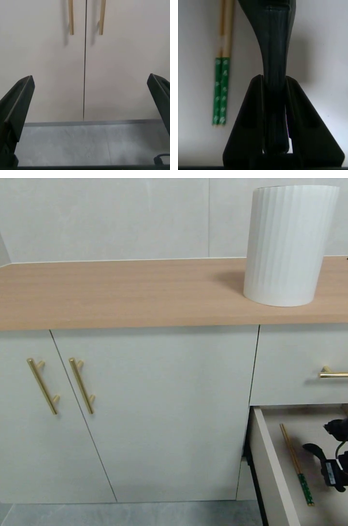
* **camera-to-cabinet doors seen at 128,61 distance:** 53.6 centimetres.
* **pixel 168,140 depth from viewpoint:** 84.1 centimetres.
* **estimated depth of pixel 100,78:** 58.1 centimetres.
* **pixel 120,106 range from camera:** 71.6 centimetres.
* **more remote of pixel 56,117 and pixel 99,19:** Pixel 56,117.
